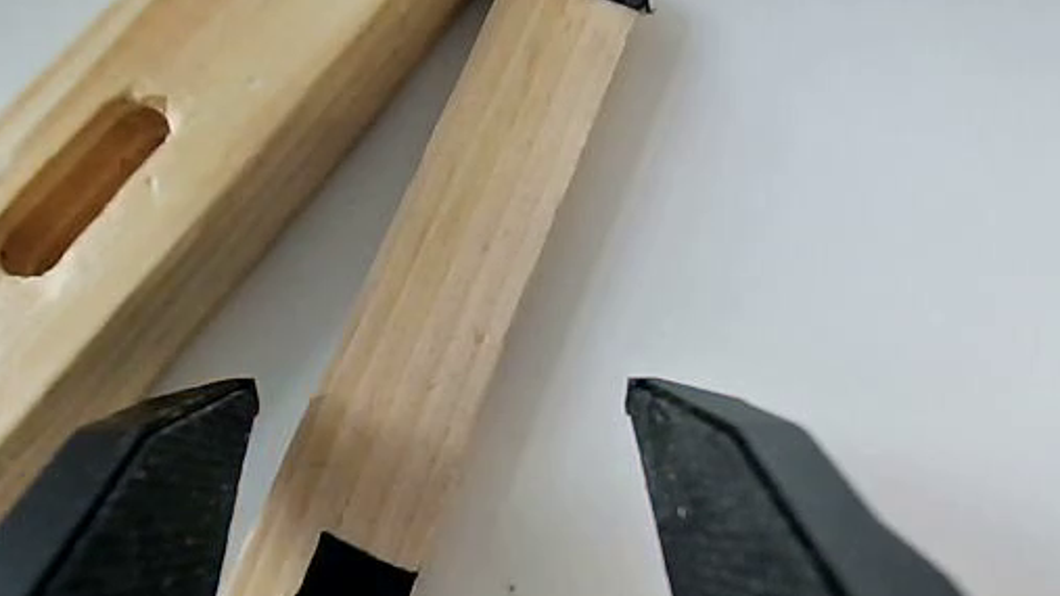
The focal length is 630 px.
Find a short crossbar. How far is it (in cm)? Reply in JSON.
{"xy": [454, 222], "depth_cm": 10.8}
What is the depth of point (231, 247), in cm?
10.2
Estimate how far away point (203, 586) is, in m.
0.083
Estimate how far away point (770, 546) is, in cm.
6.3
